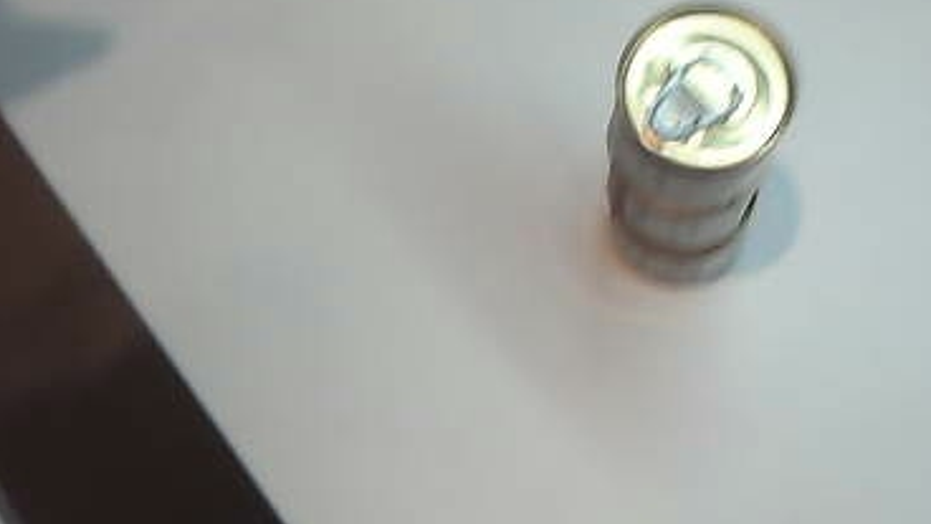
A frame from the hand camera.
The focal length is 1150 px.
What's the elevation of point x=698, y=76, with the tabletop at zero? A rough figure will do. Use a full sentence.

Measured up from the tabletop, point x=698, y=76 is at 11 centimeters.

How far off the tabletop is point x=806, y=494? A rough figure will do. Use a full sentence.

Point x=806, y=494 is 0 centimeters above the tabletop.

